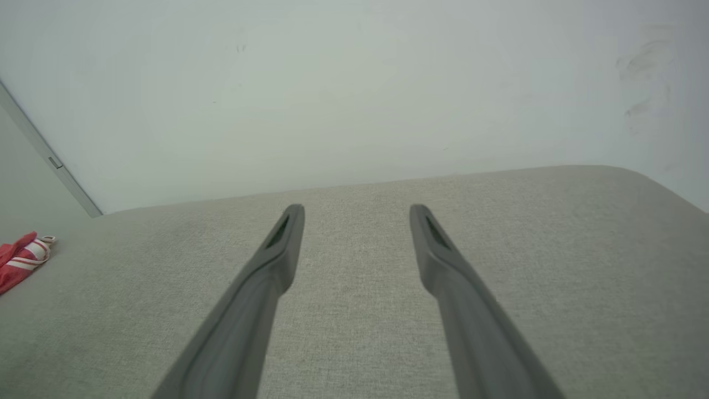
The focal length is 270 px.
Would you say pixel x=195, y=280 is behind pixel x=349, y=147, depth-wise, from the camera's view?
no
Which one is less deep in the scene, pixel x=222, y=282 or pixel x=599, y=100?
Pixel x=222, y=282.
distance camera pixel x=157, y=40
Depth: 0.53 m.
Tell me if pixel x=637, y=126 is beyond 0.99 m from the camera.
no
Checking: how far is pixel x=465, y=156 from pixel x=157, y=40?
roughly 0.68 m
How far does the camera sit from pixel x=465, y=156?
The depth is 0.58 m.
